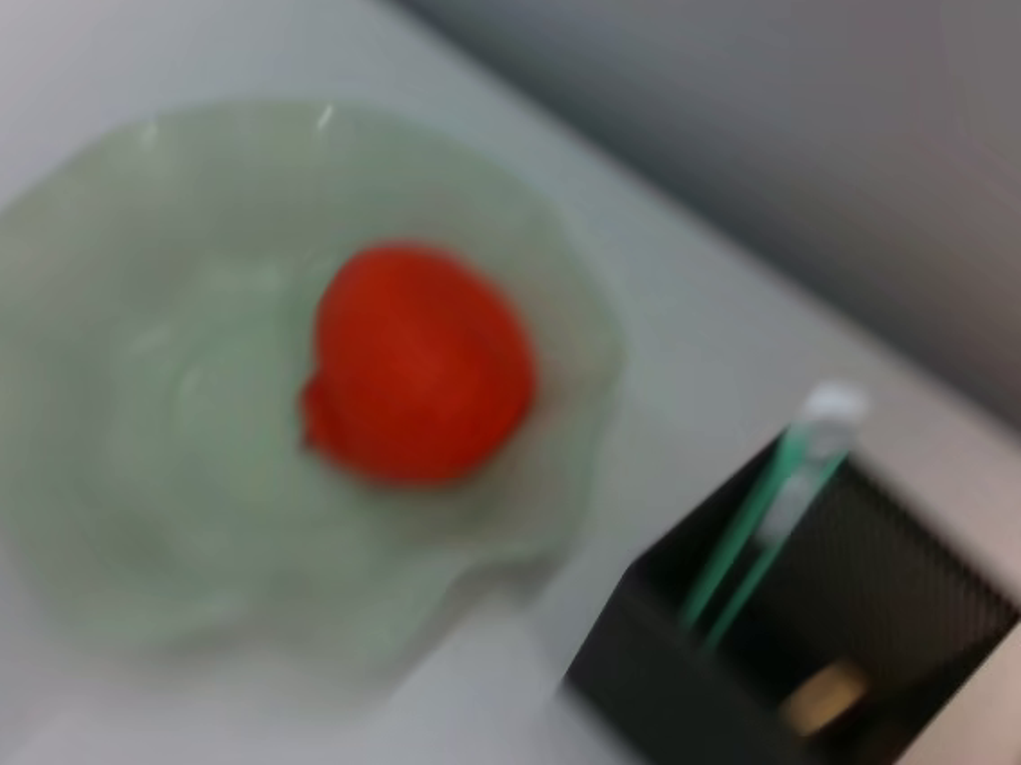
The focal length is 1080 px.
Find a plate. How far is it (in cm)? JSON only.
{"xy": [69, 444], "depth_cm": 36.6}
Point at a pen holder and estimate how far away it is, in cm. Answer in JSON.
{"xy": [876, 620], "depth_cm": 31.7}
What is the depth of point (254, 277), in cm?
42.5
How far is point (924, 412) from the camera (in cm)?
42.3
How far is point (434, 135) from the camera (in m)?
0.408
